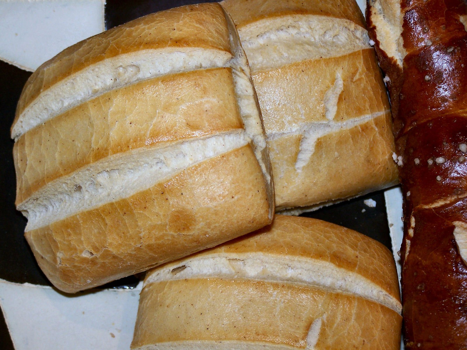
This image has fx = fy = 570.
Let's figure out how wide the crusty bread loaf @ [140, 148] is. [mm] Roughly is fine. -> approximately 106 mm
